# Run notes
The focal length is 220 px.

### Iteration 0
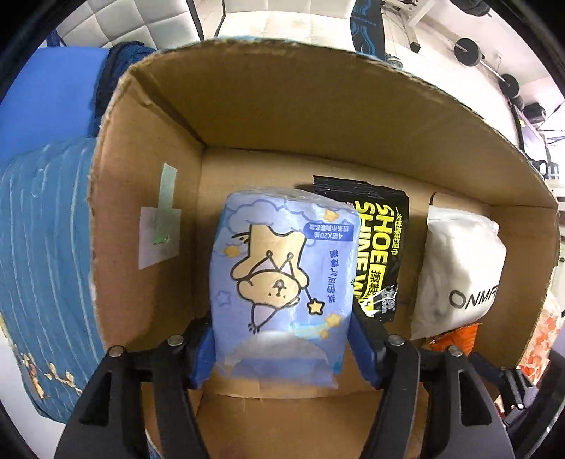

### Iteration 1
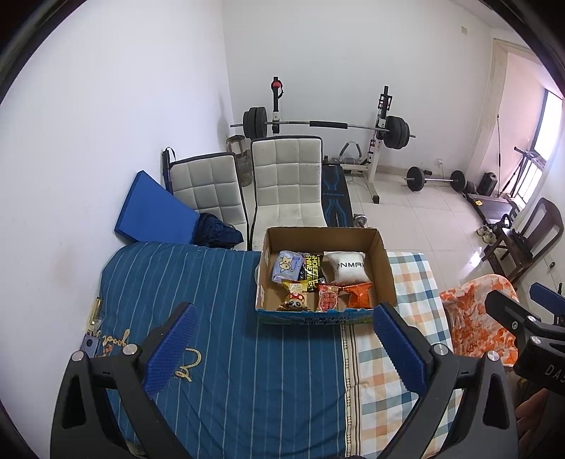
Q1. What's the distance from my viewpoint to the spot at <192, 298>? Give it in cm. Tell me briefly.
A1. Roughly 57.5 cm.

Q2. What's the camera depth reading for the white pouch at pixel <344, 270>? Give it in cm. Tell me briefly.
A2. The white pouch at pixel <344, 270> sits about 56.5 cm away.

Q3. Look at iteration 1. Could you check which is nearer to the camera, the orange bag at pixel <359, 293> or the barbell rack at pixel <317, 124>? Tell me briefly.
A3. The orange bag is closer.

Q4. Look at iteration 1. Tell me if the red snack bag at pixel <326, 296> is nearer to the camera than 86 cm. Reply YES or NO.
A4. YES

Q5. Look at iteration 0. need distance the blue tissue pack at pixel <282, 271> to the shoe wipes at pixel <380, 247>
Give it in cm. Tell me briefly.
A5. I get 8.6 cm.

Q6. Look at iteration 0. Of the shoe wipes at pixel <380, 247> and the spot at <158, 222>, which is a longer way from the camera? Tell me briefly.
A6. The shoe wipes at pixel <380, 247>.

